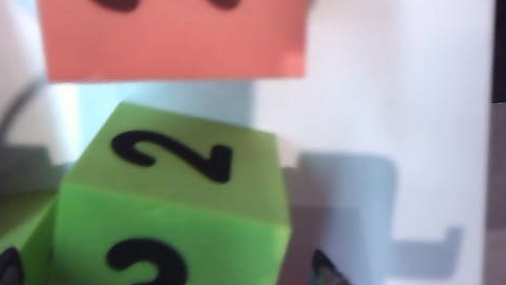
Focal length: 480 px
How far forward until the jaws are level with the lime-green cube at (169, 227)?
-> 9 millimetres
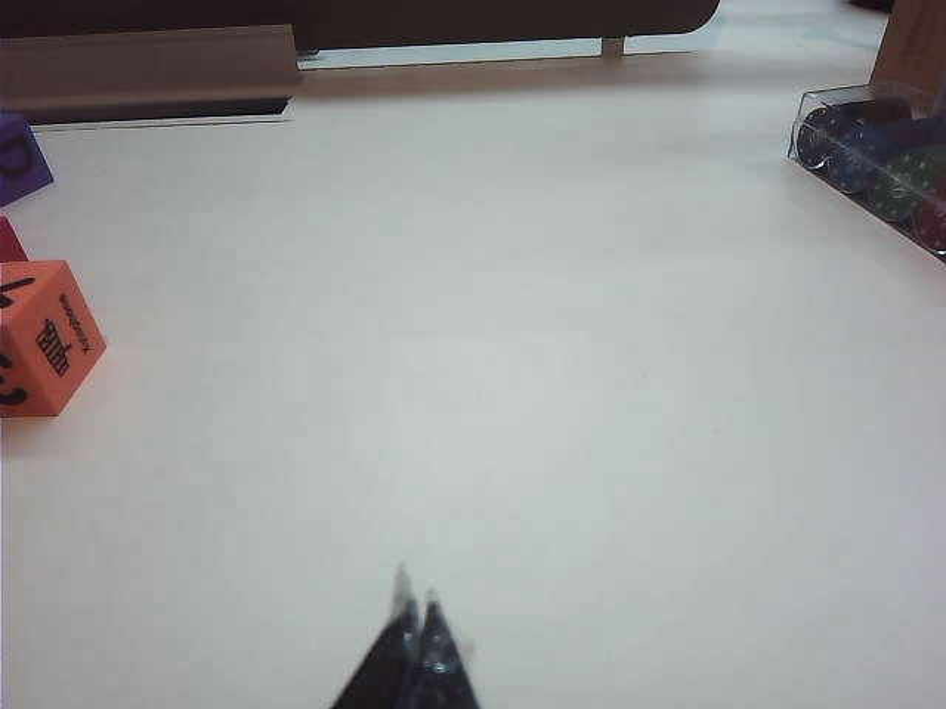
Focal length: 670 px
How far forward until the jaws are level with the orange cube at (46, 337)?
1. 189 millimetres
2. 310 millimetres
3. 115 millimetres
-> 1. 189 millimetres
